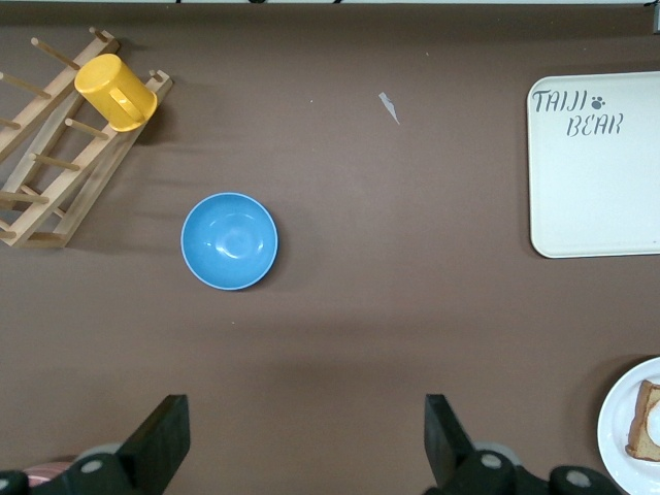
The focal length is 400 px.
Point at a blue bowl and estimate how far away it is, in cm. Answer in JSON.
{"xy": [229, 240], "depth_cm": 58.5}
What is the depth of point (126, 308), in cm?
60.2
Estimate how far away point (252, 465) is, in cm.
60.3
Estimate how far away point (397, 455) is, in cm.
59.6
